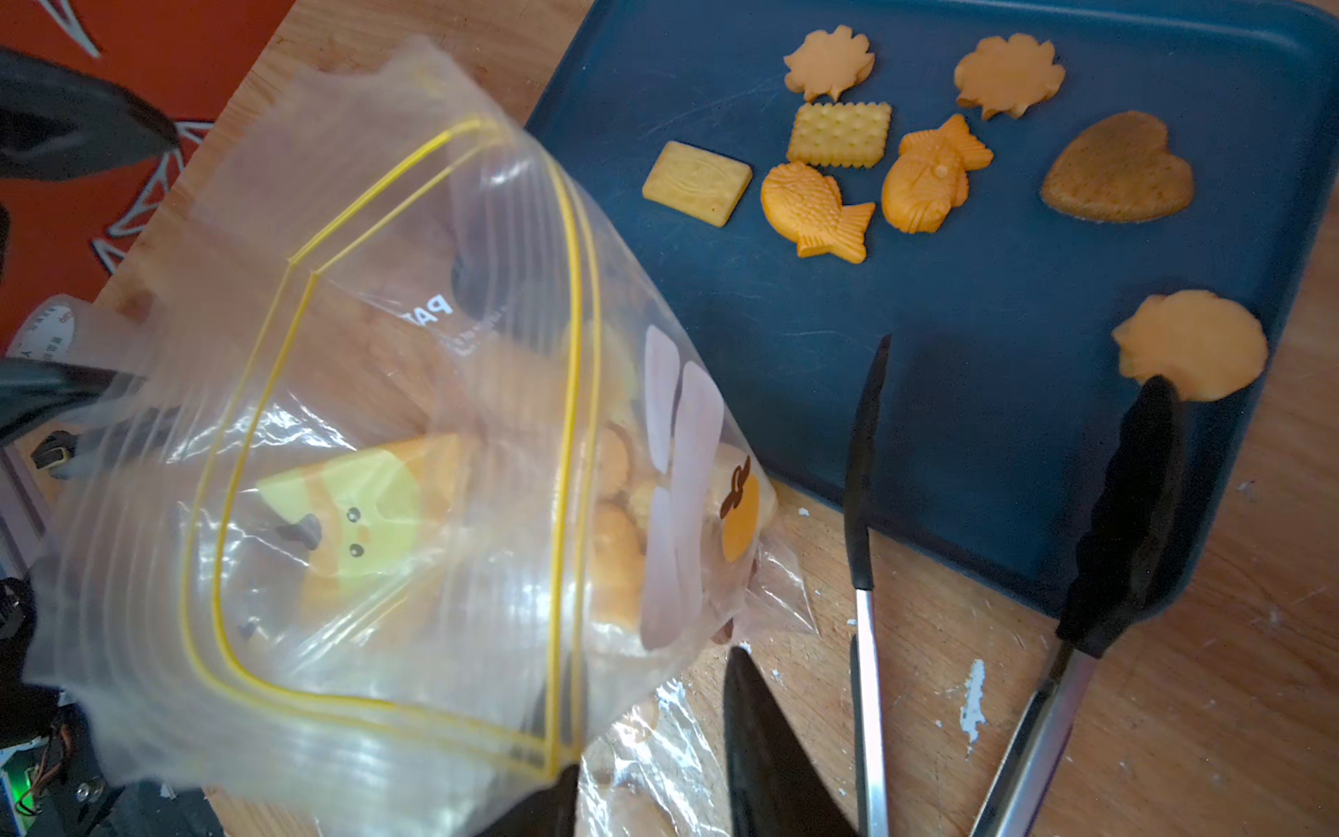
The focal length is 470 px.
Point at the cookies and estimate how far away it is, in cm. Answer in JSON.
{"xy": [841, 134], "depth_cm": 24.7}
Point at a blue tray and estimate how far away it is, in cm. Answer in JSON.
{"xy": [978, 450], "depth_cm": 20.4}
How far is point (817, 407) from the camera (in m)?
0.228
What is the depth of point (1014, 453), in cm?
20.0
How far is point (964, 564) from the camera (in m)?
0.196
